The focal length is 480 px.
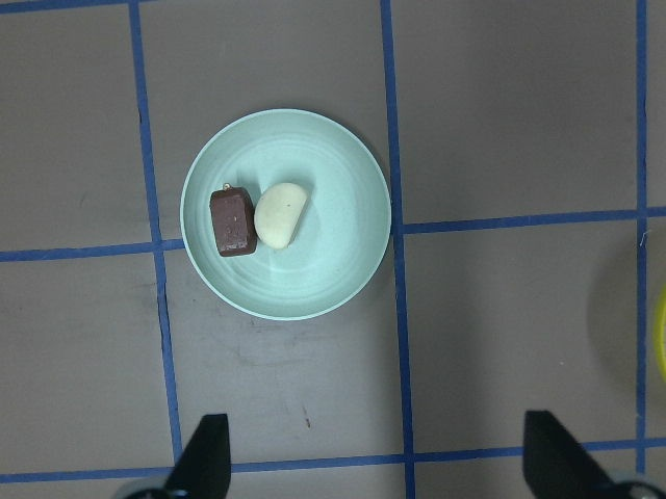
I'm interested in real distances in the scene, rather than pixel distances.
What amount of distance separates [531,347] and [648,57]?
12.04 inches

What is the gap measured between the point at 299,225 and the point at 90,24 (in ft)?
0.924

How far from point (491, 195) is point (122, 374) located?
41.9cm

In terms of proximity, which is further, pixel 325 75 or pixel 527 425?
pixel 325 75

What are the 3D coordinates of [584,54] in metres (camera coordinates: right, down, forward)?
(0.238, -0.188, 0.463)

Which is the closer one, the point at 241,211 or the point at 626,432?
the point at 241,211

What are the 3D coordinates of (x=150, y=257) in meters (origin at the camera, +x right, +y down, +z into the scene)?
(-0.189, 0.009, 0.487)

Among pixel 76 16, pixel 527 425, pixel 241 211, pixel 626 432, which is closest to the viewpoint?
pixel 527 425

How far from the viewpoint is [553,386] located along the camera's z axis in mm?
494

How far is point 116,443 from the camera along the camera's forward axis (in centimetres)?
50.7

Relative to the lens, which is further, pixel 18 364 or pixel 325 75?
pixel 18 364

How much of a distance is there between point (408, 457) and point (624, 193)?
1.136 feet

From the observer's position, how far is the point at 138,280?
19.28 inches

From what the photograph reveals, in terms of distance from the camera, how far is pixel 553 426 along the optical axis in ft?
0.438

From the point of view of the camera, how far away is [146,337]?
49.5 centimetres

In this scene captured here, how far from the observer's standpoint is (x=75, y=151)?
0.478 meters

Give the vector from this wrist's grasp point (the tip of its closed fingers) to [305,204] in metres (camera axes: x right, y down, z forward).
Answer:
(-0.044, -0.102, 0.316)

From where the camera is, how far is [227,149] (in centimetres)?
46.4

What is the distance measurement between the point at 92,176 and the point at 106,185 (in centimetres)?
1.7

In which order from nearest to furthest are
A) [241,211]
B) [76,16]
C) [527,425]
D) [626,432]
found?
1. [527,425]
2. [241,211]
3. [76,16]
4. [626,432]

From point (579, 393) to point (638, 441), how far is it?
0.082m

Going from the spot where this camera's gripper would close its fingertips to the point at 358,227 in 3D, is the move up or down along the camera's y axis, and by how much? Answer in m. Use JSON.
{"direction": "up", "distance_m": 0.080}

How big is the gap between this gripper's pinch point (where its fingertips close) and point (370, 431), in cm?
36.7

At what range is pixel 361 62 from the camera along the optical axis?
46.7cm

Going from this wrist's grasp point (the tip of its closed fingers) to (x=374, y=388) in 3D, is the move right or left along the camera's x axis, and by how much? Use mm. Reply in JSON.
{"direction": "right", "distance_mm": 26}

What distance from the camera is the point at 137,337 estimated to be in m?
0.495

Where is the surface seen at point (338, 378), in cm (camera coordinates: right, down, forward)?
(0.1, 13.5, 49.7)
